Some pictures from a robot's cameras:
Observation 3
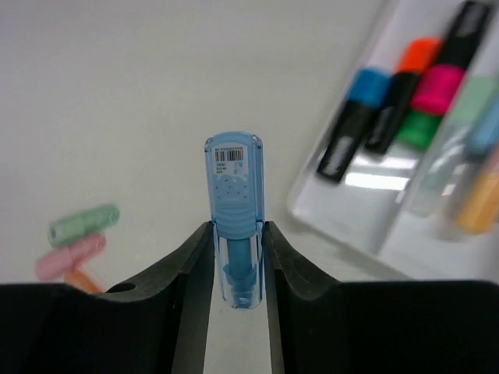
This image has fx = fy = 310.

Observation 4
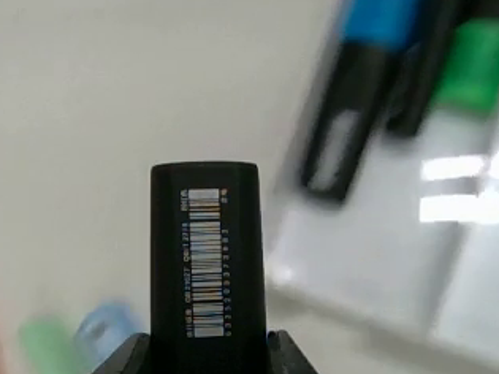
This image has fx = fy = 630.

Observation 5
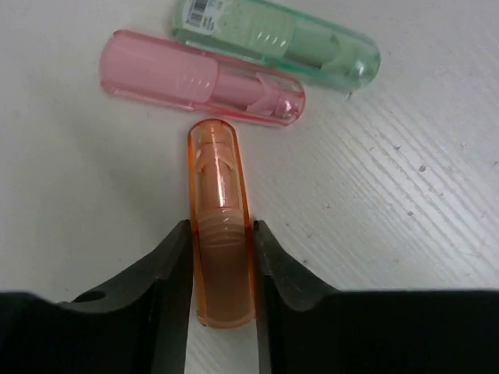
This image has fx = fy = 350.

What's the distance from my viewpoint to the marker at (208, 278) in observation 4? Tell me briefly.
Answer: Close to 13.2 centimeters.
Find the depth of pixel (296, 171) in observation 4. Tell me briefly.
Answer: It's about 29.5 centimeters away.
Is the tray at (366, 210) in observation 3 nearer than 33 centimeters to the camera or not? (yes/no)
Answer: yes
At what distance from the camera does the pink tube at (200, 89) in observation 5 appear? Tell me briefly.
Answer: Its depth is about 13.7 centimeters.
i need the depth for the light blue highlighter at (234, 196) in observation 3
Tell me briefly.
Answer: Estimated at 13.4 centimeters.
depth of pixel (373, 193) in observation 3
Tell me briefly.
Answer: That's 25.2 centimeters.
